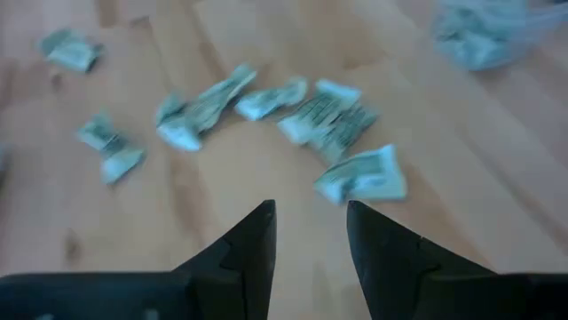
Report the horizontal and vertical correction that brings the gripper in line with the packet at <259, 103>. Report lengths in inches. Answer: left: 1.2, then up: 1.0
what depth is the packet at <259, 103> at
Report lengths in inches. Number only. Answer: 8.1
